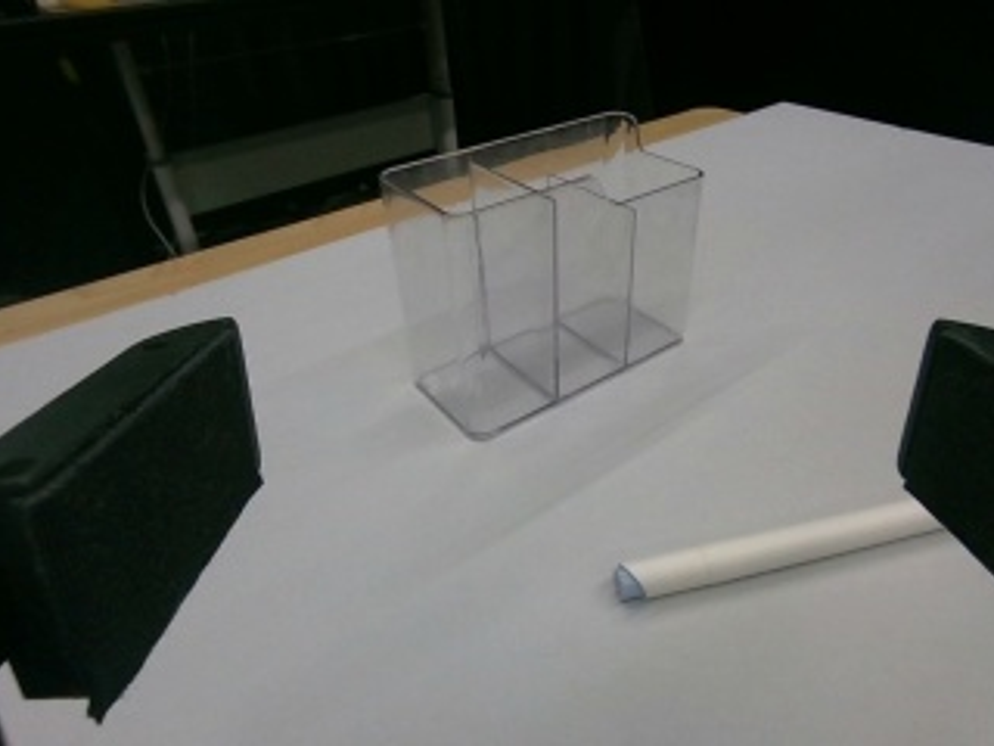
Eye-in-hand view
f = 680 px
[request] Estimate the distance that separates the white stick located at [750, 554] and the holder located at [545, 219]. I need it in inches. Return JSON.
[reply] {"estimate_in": 5.4}
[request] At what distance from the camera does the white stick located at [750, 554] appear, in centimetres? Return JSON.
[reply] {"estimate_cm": 21.9}
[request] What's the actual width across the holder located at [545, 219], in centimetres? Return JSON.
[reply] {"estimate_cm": 13.3}
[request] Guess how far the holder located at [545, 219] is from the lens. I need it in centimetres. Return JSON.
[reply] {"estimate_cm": 25.0}
